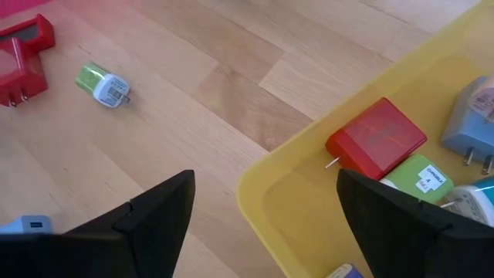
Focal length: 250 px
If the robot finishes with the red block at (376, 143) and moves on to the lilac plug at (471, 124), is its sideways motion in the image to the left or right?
Right
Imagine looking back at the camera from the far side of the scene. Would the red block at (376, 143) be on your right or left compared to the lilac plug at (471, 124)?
Right
